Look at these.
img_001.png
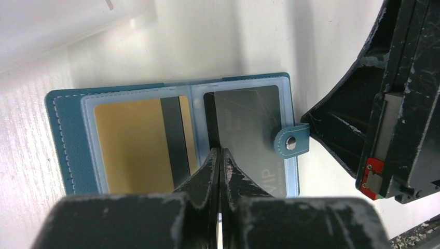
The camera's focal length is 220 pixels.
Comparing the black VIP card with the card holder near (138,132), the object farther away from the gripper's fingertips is the card holder.
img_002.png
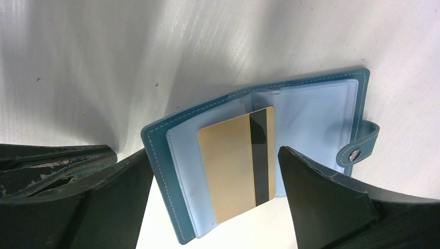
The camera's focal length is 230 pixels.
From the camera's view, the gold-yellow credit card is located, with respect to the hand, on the right.
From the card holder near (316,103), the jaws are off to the left as seen in the photo.
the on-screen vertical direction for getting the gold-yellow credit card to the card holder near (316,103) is up
